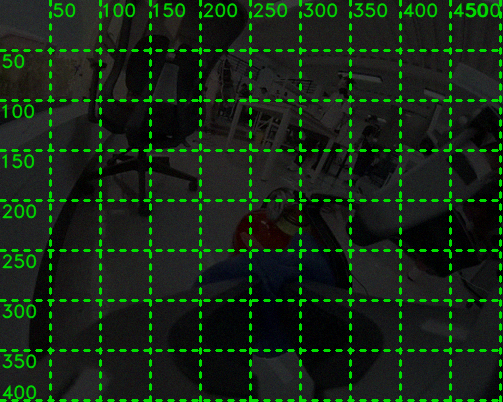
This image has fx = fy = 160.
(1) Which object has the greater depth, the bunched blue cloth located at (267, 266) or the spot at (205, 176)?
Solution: spot at (205, 176)
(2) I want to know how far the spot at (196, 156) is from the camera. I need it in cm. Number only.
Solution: 169.5
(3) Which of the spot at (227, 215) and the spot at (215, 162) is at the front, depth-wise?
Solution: spot at (227, 215)
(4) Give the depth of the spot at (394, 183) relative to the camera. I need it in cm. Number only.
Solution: 7.1
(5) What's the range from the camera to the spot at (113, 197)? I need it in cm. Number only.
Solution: 73.9
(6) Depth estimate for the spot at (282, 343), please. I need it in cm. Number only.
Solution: 9.8
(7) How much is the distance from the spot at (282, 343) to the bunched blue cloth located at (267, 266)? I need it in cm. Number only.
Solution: 6.3
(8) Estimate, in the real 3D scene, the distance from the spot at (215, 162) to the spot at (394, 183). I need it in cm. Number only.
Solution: 172.9
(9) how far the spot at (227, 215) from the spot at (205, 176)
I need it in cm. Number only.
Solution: 51.4
